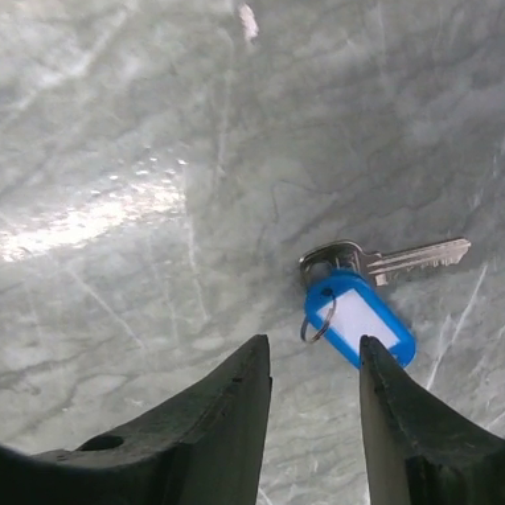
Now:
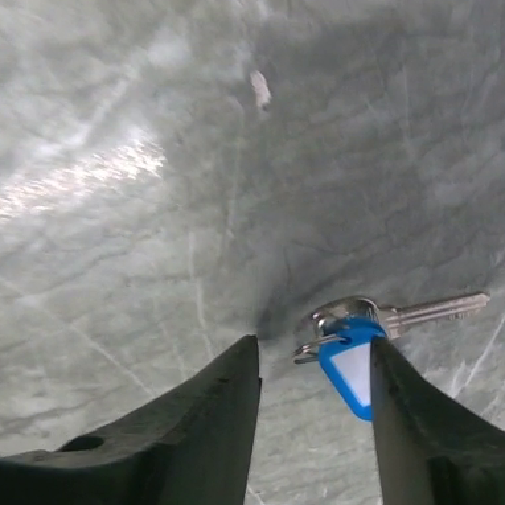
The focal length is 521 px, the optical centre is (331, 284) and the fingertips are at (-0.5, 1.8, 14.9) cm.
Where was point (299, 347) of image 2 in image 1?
[287, 294]
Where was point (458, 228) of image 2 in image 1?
[435, 168]
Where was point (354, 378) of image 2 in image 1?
[342, 329]
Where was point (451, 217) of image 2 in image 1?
[428, 157]
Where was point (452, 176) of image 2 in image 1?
[428, 114]
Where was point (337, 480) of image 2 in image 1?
[328, 452]
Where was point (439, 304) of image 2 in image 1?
[422, 249]
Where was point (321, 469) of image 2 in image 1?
[312, 439]
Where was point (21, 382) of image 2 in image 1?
[15, 330]
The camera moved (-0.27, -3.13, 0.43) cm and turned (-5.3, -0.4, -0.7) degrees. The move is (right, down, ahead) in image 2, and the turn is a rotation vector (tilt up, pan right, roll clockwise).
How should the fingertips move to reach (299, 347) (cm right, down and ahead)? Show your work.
Match in image 1: (287, 294)
Lens distortion: small
Corrected for the turn = (287, 294) rotated by (5.3, 0.4, 0.7) degrees = (291, 245)
Shift in y = 245 - 347 = -102 px
Pixels from centre = 245 - 284 = -39 px
Depth = (focal length * move down - pixels from centre * move ahead) / shift = (521 * (-3.13) - (-39) * 0.43) / (-102) = (-1630.73 - (-16.77)) / (-102) = -1613.96 / (-102) = 15.8 cm
Right of the camera = (x - centre x) * depth / focal length = (299 - 331) * 15.8 / 521 = -1.0 cm
Down from the camera = (y - centre y) * depth / focal length = (347 - 284) * 15.8 / 521 = 1.9 cm
Offset = (right, down, depth) - fingertips = (-1.0, 1.9, 15.8) - (-0.5, 1.8, 14.9) = (-0.5, 0.1, 0.9) cm
Between the fingers? maybe
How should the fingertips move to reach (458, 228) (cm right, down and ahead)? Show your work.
Match in image 1: (435, 168)
Lens distortion: small
Corrected for the turn = (435, 168) rotated by (5.3, 0.4, 0.7) degrees = (443, 117)
Shift in y = 117 - 228 = -111 px
Pixels from centre = 117 - 284 = -167 px
Depth = (focal length * move down - pixels from centre * move ahead) / shift = (521 * (-3.13) - (-167) * 0.43) / (-111) = (-1630.73 - (-71.81)) / (-111) = -1558.92 / (-111) = 14.0 cm
Right of the camera = (x - centre x) * depth / focal length = (458 - 331) * 14.0 / 521 = 3.4 cm
Down from the camera = (y - centre y) * depth / focal length = (228 - 284) * 14.0 / 521 = -1.5 cm
Offset = (right, down, depth) - fingertips = (3.4, -1.5, 14.0) - (-0.5, 1.8, 14.9) = (3.9, -3.3, -0.9) cm
Between the fingers? no
